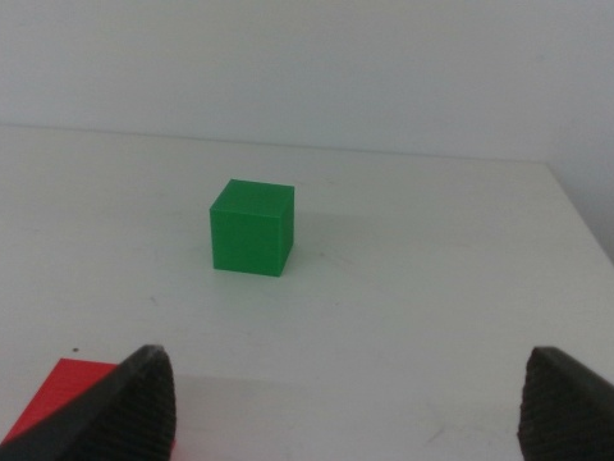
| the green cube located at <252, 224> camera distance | 396 millimeters. |
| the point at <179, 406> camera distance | 307 millimeters. |
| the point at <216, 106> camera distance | 628 millimeters. |
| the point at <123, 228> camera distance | 456 millimeters. |
